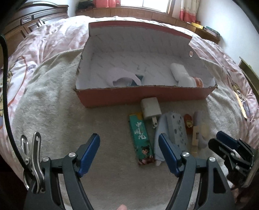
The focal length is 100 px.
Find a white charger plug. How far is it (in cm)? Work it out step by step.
Location: (150, 108)
Edges: (148, 98), (155, 128)
Apparent size = √((155 − 148)² + (128 − 98)²) = 31 px
Real size ≈ 4.6 cm
Distance from the camera = focal length × real size ÷ apparent size = 100 × 4.6 ÷ 31 = 14.8 cm
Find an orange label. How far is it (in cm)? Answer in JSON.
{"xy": [199, 82], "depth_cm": 15.9}
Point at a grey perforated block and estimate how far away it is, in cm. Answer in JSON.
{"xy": [176, 127], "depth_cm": 13.6}
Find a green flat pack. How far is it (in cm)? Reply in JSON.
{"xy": [140, 135], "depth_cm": 13.5}
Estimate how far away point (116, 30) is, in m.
0.174
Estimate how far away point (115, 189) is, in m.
0.105
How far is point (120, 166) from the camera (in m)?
0.121
